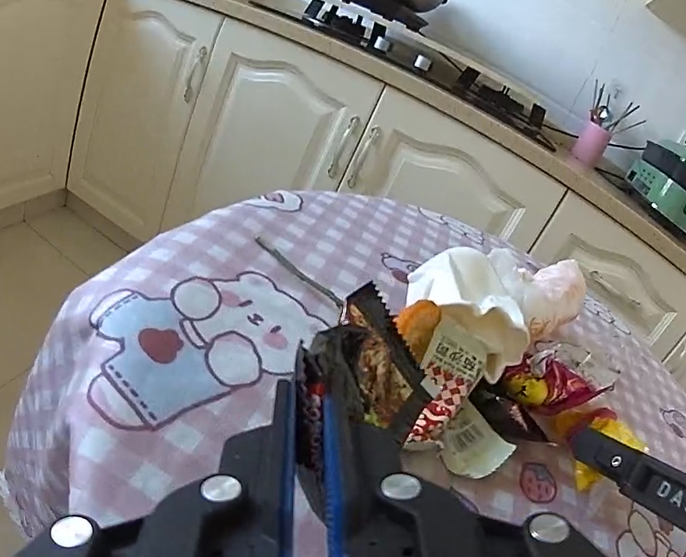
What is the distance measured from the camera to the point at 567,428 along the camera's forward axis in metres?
0.25

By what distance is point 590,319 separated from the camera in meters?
0.45

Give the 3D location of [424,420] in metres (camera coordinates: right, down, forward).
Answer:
(0.038, 0.065, 0.212)

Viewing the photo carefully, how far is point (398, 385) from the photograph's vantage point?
0.16 meters

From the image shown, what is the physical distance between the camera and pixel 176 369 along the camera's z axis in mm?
193

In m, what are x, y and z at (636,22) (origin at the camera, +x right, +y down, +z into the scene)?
(0.883, -0.740, 1.072)

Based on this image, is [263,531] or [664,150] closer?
[263,531]

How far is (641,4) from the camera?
3.420 feet

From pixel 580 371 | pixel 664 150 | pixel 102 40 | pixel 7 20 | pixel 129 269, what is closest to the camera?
pixel 129 269

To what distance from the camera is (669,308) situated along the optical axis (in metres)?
0.83

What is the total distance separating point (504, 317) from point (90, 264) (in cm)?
126.0

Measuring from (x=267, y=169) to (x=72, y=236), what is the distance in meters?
0.69

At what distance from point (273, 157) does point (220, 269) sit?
2.668ft

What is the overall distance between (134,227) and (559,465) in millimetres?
1266

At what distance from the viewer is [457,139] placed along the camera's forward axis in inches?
34.40

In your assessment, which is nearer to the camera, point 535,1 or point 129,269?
point 129,269

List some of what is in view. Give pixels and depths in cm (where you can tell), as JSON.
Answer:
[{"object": "dark snack wrapper", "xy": [366, 375]}, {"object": "table", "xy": [113, 421], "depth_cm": 15.8}]

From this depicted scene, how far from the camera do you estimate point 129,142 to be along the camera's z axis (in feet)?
3.81
